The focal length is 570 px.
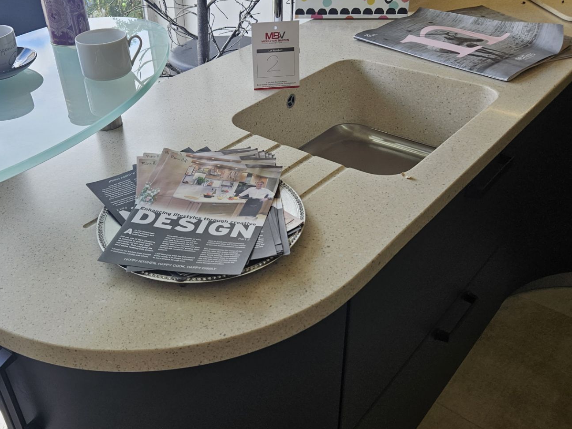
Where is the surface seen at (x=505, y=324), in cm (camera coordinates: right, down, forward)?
(72, 36, 194)

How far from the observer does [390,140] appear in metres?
1.47

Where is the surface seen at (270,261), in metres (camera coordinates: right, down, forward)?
(-0.02, 0.06, 0.73)

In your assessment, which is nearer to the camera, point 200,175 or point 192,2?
point 200,175

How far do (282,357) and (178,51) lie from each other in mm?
1306

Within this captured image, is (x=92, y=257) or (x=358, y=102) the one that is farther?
(x=358, y=102)

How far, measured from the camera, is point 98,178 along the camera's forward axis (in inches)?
36.4

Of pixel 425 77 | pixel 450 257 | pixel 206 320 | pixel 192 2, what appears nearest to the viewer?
pixel 206 320

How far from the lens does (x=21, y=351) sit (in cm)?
64

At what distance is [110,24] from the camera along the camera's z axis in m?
1.48

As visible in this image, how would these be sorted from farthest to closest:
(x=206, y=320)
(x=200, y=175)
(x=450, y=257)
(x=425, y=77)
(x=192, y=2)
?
(x=192, y=2) > (x=425, y=77) > (x=450, y=257) > (x=200, y=175) > (x=206, y=320)

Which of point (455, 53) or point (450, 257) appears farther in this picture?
point (455, 53)

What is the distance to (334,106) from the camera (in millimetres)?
1447

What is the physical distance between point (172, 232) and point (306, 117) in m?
0.70

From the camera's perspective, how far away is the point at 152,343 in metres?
0.63

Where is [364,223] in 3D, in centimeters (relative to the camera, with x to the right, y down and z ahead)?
(11, 1, 84)

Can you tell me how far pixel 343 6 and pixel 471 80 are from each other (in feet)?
1.71

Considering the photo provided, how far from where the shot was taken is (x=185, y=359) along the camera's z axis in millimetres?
635

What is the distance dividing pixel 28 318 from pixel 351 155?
95 cm

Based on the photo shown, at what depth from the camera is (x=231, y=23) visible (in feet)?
7.87

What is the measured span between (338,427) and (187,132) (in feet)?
1.91

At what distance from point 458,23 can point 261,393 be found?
1.23 meters

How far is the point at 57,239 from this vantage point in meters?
0.79
